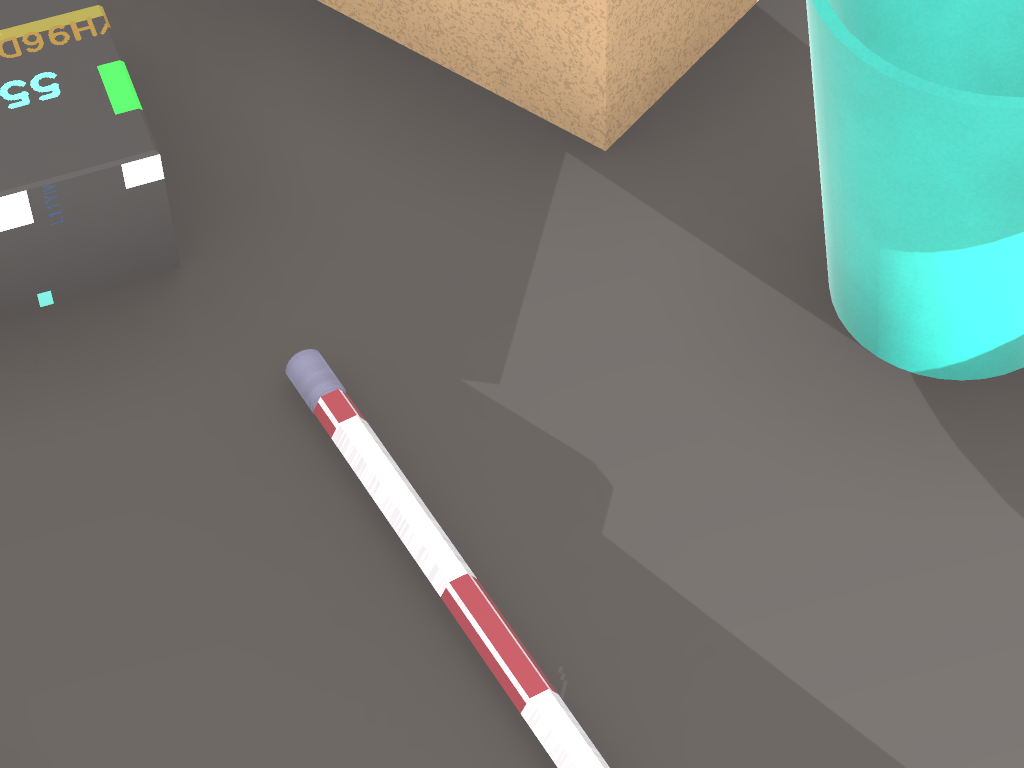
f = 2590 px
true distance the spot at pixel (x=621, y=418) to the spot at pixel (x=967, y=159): 99 mm
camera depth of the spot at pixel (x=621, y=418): 544 mm
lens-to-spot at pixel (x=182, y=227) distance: 581 mm
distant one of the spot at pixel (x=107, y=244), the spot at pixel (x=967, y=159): the spot at pixel (x=107, y=244)
